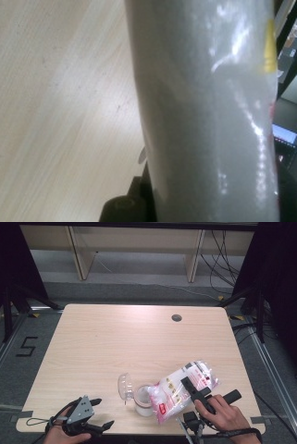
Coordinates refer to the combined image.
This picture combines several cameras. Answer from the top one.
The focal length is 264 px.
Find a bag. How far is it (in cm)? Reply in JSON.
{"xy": [211, 121], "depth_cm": 5.8}
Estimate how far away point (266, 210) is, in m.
0.066
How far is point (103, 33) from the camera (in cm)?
25.1
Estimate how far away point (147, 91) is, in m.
0.062
